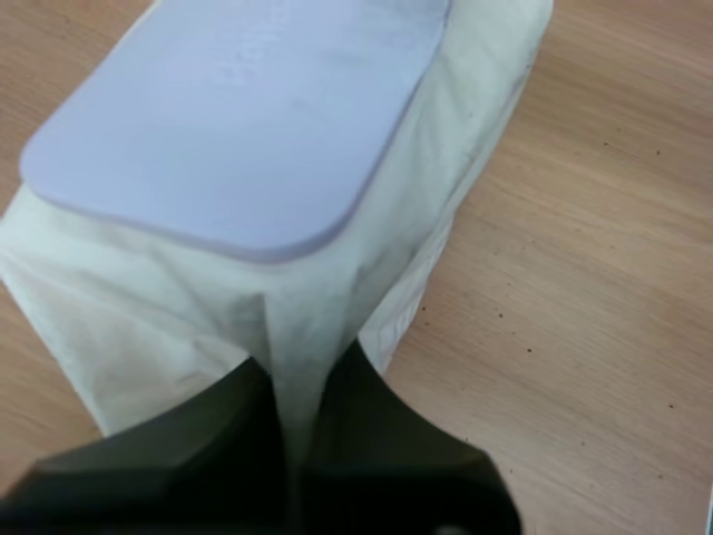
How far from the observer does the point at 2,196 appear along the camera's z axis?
0.17m

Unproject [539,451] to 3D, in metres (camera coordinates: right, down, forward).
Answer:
(0.058, 0.061, 0.142)

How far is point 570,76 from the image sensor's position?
21.0 cm

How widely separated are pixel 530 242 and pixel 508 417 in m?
0.07

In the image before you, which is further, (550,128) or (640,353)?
(550,128)

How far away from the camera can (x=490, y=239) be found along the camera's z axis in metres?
0.17

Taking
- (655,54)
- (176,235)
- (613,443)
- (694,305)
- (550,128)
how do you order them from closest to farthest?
(176,235)
(613,443)
(694,305)
(550,128)
(655,54)

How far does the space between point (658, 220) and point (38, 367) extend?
0.24m

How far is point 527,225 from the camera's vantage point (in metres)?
0.18

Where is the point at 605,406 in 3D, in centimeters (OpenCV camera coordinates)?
(8.4, 4.9, 14.9)

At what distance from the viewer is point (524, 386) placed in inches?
5.91

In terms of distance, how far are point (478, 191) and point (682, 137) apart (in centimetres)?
10.6

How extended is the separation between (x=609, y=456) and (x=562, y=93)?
0.16 meters

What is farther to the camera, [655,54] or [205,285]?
[655,54]

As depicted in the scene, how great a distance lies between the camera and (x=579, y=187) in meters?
0.18

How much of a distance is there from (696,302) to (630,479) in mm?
75

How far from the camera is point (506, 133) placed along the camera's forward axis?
7.62 inches

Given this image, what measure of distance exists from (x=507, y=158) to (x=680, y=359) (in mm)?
102

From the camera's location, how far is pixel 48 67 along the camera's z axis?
196 mm

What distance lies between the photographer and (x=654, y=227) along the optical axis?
179mm

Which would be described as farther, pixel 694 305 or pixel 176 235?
pixel 694 305

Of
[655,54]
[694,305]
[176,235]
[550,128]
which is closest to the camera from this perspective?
[176,235]

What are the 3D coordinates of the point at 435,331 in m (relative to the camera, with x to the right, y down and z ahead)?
(0.025, 0.024, 0.156)
